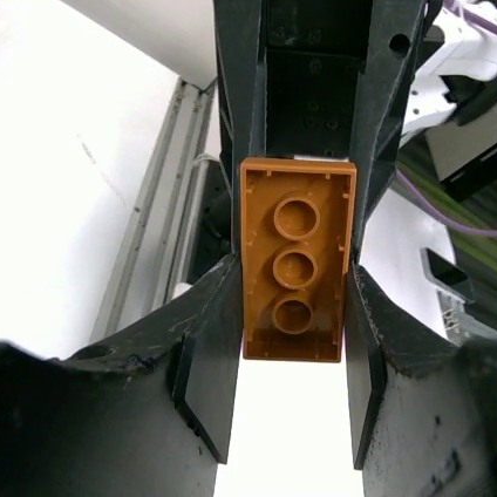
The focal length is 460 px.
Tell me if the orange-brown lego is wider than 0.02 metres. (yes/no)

yes

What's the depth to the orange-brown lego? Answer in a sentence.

The depth is 0.132 metres.

